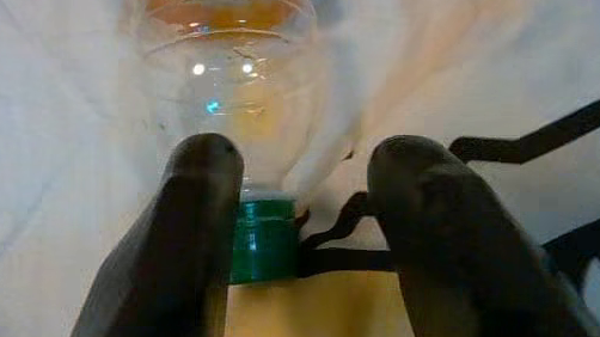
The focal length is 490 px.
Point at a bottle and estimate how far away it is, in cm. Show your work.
Location: (227, 19)
Edges: (144, 61), (316, 43)
Size in pixels = sqrt((316 - 144)**2 + (61 - 43)**2) = 173 px
Real size ~ 5.0 cm
Depth = focal length * real size / size in pixels = 490 * 5.0 / 173 = 14.2 cm
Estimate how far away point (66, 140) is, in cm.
16.8
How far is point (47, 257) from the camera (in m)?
0.158
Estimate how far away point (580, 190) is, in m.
0.109
